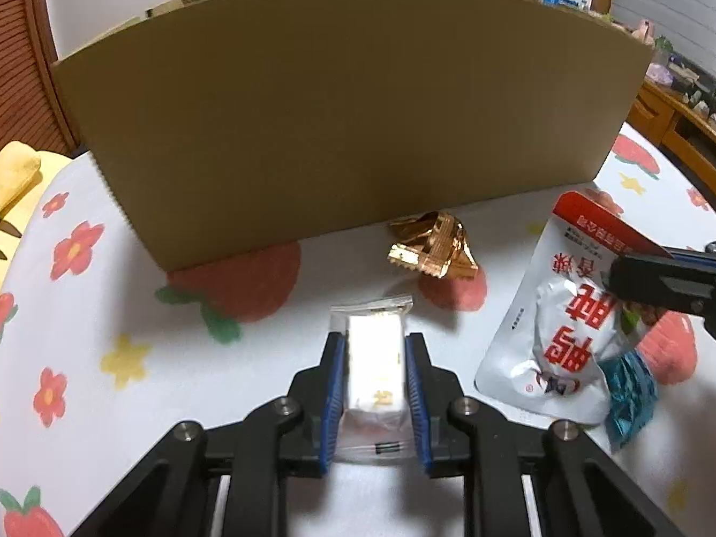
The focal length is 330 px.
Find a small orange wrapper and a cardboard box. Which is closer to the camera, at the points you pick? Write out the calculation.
Small orange wrapper: at (431, 244), depth ~ 13.5 cm
Cardboard box: at (259, 111), depth ~ 10.3 cm
Comparison: 10.3 < 13.5
Closer to the camera: cardboard box
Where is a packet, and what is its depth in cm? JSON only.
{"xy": [562, 326], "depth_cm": 11.4}
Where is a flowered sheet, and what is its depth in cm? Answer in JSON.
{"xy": [104, 350], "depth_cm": 12.1}
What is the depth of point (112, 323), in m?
0.13
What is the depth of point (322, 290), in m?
0.15
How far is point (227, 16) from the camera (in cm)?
7.1
